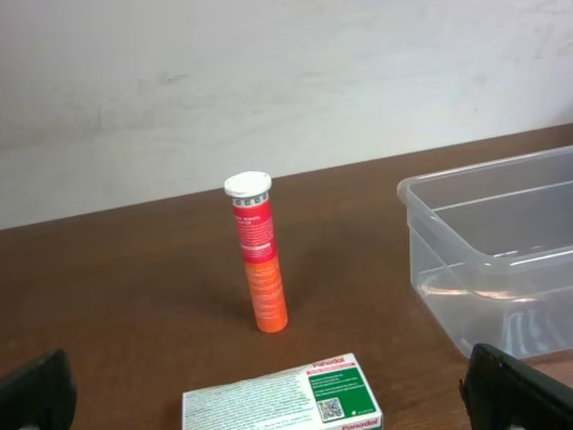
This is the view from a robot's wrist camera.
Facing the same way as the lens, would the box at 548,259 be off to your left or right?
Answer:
right
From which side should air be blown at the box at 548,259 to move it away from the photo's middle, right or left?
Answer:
left
